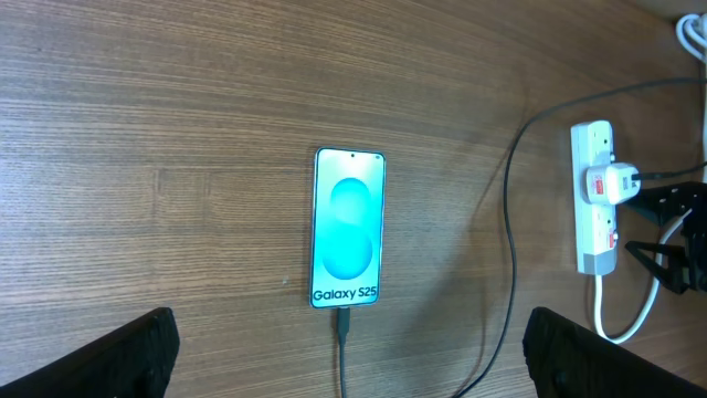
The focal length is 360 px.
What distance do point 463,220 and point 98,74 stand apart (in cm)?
36.2

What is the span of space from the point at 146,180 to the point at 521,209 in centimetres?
40.8

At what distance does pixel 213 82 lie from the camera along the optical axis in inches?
11.44

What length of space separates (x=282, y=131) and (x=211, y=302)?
156mm

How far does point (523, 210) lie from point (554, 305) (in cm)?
14.5

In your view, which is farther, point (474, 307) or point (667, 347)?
point (667, 347)

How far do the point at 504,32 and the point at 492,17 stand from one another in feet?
0.081

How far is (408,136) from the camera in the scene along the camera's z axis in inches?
14.61

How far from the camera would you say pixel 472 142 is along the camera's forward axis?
0.408 metres

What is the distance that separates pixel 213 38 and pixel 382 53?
158 mm

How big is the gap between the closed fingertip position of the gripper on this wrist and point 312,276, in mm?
236

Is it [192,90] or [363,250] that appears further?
[363,250]

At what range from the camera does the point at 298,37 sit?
1.047ft

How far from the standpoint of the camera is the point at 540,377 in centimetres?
8.8

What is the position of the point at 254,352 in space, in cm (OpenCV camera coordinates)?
(-8.7, 13.2, 31.1)

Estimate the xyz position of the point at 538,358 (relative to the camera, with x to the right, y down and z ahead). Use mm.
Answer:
(46, 40, 89)

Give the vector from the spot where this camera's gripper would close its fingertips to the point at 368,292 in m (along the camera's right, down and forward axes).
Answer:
(0.015, 0.055, 0.251)

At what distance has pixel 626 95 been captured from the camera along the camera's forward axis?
0.534m

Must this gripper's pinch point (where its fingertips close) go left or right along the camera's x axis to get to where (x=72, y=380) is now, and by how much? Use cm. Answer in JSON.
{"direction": "left", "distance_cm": 4.7}

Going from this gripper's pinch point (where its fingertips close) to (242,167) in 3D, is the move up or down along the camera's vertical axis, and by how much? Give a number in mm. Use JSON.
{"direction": "up", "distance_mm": 61}

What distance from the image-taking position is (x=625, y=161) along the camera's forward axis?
538 mm

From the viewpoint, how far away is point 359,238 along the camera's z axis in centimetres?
34.1

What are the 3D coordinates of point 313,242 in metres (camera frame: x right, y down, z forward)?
(-0.037, 0.039, 0.327)

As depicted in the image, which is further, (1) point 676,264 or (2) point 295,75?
(1) point 676,264

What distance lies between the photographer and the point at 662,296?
59.4 centimetres

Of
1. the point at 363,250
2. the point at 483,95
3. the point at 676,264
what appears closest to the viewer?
the point at 363,250

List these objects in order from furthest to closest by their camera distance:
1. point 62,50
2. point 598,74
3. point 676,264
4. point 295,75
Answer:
point 598,74, point 676,264, point 295,75, point 62,50
